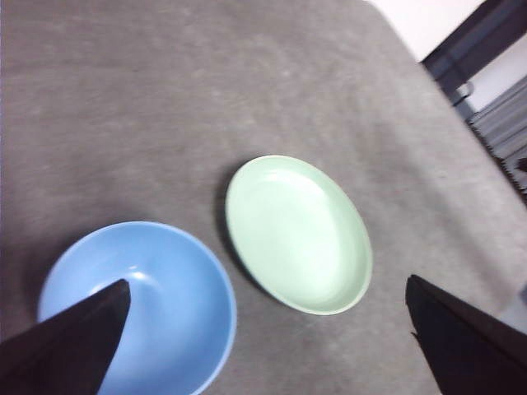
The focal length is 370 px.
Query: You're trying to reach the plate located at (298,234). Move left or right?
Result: right
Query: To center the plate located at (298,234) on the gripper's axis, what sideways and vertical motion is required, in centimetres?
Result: right by 3.4, then down by 13.0
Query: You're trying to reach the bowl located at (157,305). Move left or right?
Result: left
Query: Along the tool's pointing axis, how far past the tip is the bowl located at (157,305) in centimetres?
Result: 16.6
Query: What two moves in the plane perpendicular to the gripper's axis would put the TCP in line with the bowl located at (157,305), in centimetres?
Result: left by 9.8, then down by 12.9
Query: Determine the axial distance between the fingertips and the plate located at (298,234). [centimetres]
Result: 30.5
